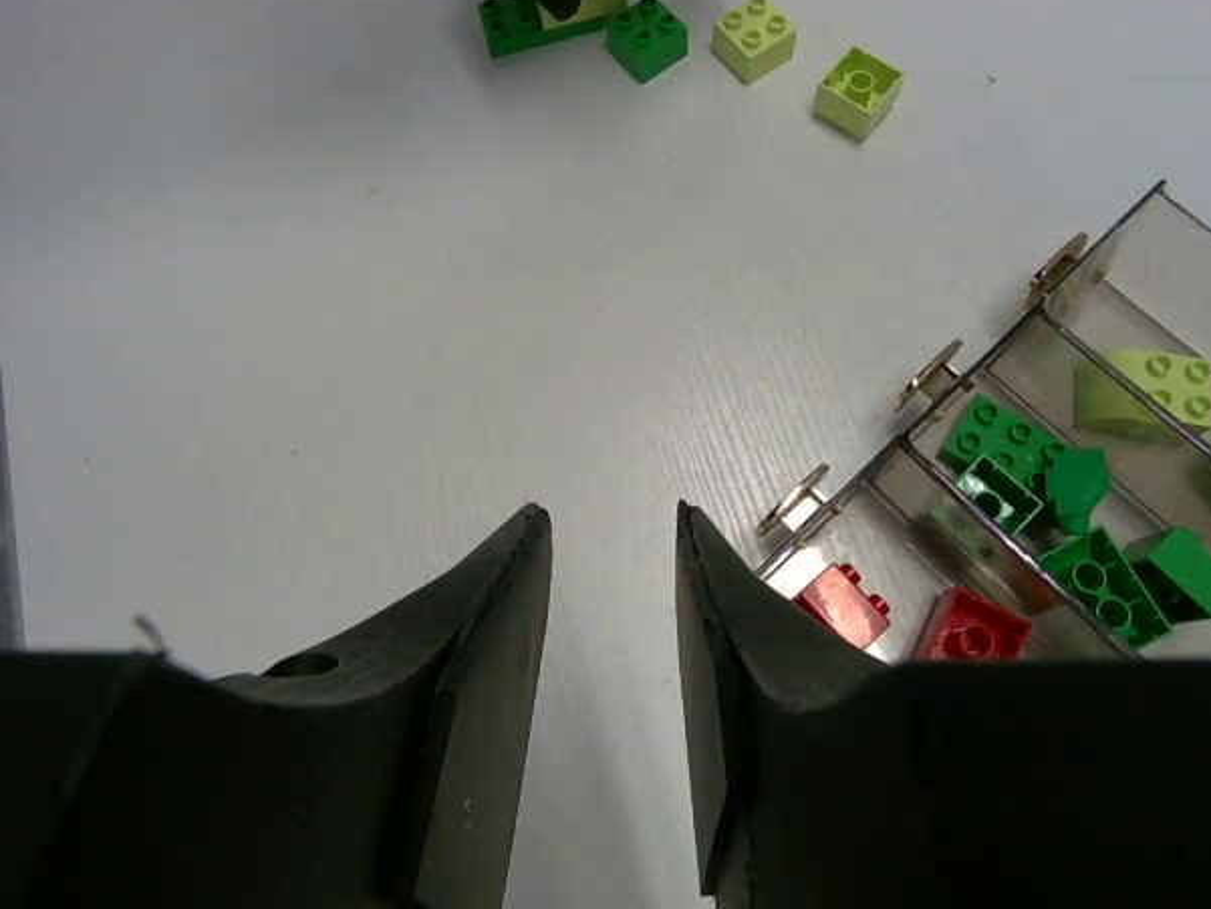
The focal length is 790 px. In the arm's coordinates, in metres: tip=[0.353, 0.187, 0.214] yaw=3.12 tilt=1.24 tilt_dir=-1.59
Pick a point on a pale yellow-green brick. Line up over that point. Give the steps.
Pale yellow-green brick: at (754, 37)
Spot straight below the gripper: (641, 636)
Error right in the picture ≈ 0.059 m
Error up in the picture ≈ 0.299 m
Picture right, in the arm's axes = (cos(yaw), sin(yaw)) = (cos(3.12), sin(3.12)) = (-1.000, 0.022)
Picture up, in the arm's axes = (-sin(yaw), cos(yaw)) = (-0.022, -1.000)
Move = error right × picture right + error up × picture up = 0.059 × (-1.000, 0.022) + 0.299 × (-0.022, -1.000) = (-0.066, -0.298) m
Target = tip + move = (0.353, 0.187) + (-0.066, -0.298) = (0.287, -0.111) m
Length of the move = √((-0.066)² + (-0.298)²) = 0.305 m
Already lined up (within 0.02 m)? 0.305 ≥ 0.02, so no
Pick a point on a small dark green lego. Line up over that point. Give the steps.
Small dark green lego: at (647, 37)
Spot straight below the gripper: (641, 636)
Error right in the picture ≈ 0.002 m
Error up in the picture ≈ 0.301 m
Picture right, in the arm's axes = (cos(yaw), sin(yaw)) = (cos(3.12), sin(3.12)) = (-1.000, 0.022)
Picture up, in the arm's axes = (-sin(yaw), cos(yaw)) = (-0.022, -1.000)
Move = error right × picture right + error up × picture up = 0.002 × (-1.000, 0.022) + 0.301 × (-0.022, -1.000) = (-0.009, -0.301) m
Target = tip + move = (0.353, 0.187) + (-0.009, -0.301) = (0.344, -0.114) m
Length of the move = √((-0.009)² + (-0.301)²) = 0.301 m
Already lined up (within 0.02 m)? 0.301 ≥ 0.02, so no
